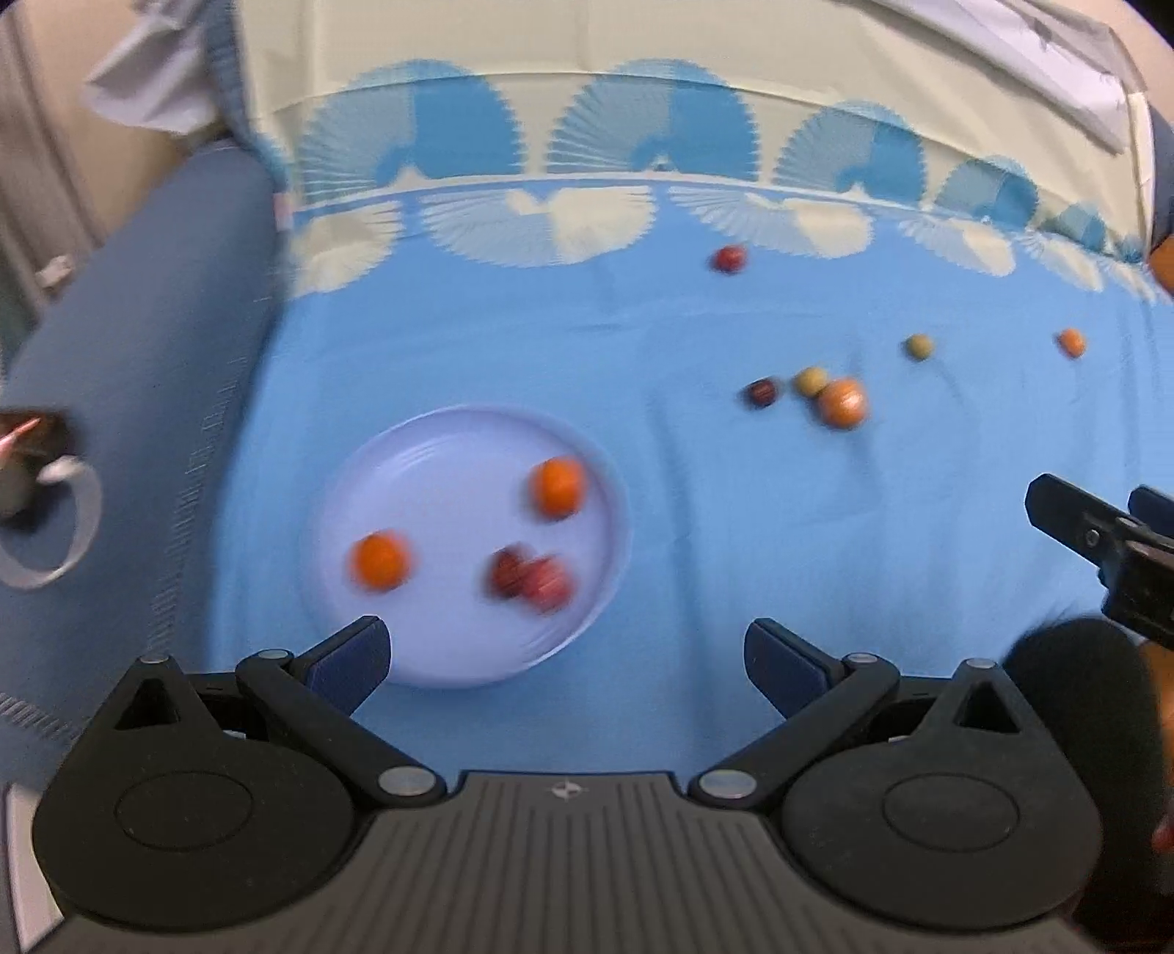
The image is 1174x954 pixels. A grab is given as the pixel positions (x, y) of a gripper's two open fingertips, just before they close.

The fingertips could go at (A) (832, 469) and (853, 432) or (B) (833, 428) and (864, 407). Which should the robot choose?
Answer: B

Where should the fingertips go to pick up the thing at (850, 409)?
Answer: [[791, 371], [869, 428]]

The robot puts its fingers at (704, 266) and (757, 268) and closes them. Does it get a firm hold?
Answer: Yes

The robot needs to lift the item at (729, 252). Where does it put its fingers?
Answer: [[707, 263], [754, 267]]

